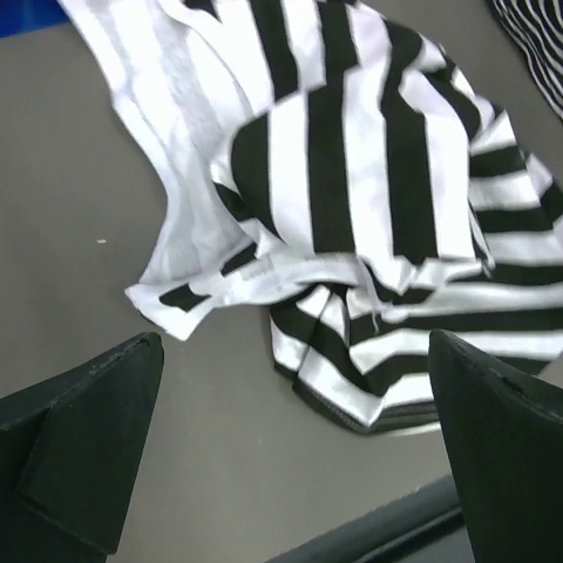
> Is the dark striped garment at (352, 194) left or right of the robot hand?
right
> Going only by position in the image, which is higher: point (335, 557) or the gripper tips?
the gripper tips
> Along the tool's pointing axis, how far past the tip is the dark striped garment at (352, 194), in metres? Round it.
0.09
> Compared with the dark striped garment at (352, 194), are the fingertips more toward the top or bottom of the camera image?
bottom
